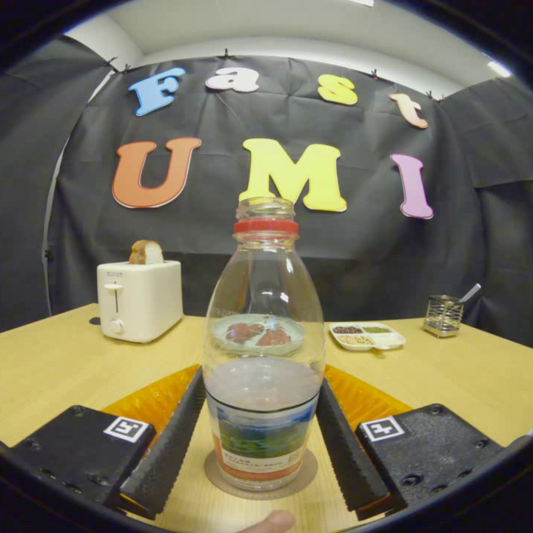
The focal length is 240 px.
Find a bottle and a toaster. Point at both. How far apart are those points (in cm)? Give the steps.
Bottle: pixel (265, 341), depth ≈ 9.2 cm
Toaster: pixel (140, 287), depth ≈ 37.7 cm
Difference across the image ≈ 20.0 cm
Depth difference = 37.7 − 9.2 = 28.5 cm
Straight-line distance = √(difference across the image² + depth difference²) = √(20.0² + 28.5²) = 34.8 cm
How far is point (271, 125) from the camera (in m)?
0.701
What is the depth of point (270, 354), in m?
0.091
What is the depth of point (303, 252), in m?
0.695
